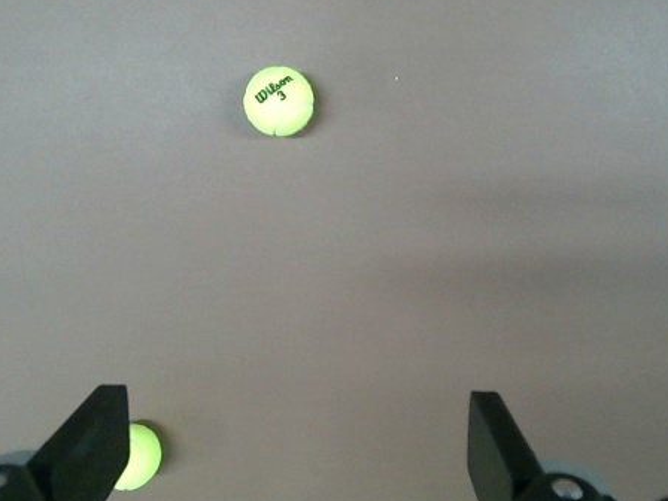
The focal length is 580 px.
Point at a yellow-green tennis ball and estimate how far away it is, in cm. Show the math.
Location: (279, 97)
Opposite edges: (243, 102), (313, 102)
Size in pixels = 313 − 243 = 70 px
Physical size ≈ 6.8 cm
Depth = focal length × physical size / size in pixels = 580 × 6.8 / 70 = 56.3 cm
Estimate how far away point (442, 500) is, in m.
0.668
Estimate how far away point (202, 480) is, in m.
0.670
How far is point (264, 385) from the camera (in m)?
0.653
